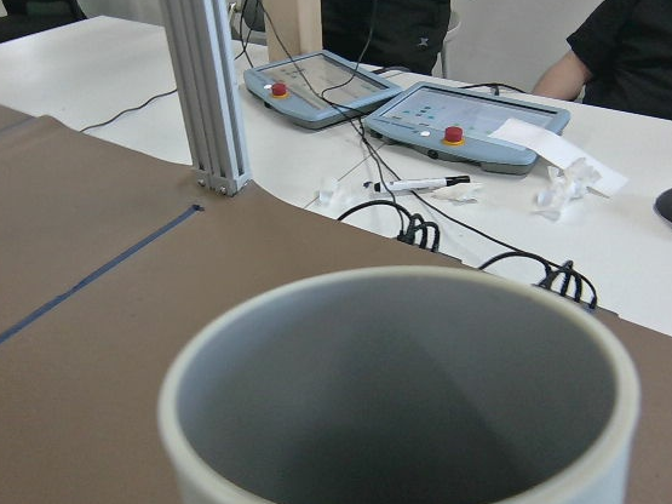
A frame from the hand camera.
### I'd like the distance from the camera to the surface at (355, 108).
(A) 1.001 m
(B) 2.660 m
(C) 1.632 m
A

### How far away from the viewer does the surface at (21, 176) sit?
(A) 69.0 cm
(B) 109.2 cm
A

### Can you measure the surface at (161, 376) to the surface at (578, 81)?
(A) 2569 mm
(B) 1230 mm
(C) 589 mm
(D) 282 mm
B

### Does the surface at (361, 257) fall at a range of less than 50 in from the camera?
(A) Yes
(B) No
A

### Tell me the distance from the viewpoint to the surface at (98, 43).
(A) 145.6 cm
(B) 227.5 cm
A

